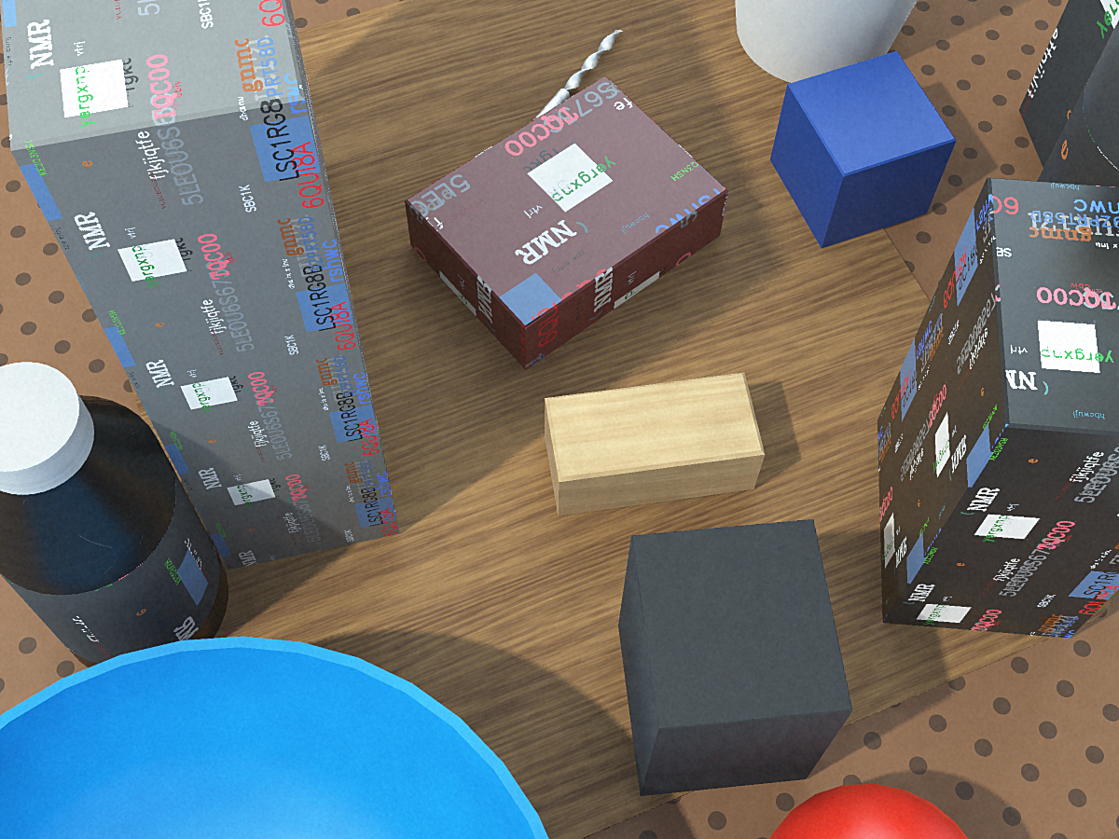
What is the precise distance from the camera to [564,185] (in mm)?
495

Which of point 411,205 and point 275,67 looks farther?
point 411,205

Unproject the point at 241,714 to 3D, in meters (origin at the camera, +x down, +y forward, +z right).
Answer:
(0.083, 0.398, -0.090)

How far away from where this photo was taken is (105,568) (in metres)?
0.367

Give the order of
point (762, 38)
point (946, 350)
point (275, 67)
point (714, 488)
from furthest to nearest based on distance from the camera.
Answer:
point (762, 38)
point (714, 488)
point (946, 350)
point (275, 67)

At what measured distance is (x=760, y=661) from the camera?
368mm

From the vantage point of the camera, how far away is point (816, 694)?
364 mm

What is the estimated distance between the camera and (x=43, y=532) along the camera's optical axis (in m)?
0.354

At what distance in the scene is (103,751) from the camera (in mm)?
393

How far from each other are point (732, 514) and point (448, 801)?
5.49 inches

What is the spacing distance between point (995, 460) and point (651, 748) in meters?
0.118

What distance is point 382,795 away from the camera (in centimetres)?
40.1

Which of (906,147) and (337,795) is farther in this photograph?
(906,147)

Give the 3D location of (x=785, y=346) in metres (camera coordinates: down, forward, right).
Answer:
(-0.026, 0.499, 0.080)

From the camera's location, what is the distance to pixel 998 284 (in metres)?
0.350

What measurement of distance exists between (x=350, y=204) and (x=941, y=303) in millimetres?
228

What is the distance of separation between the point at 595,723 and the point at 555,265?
15.3 centimetres
